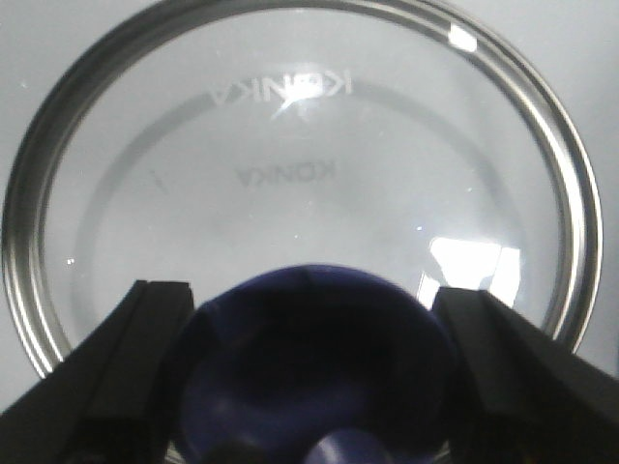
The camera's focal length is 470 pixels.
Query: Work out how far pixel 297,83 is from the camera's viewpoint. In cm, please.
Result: approx. 15.9 centimeters
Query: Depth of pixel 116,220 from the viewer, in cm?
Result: approx. 16.8 centimeters
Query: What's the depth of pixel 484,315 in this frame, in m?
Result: approx. 0.099 meters
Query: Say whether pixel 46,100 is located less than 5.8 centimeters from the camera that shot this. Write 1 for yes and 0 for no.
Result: 0
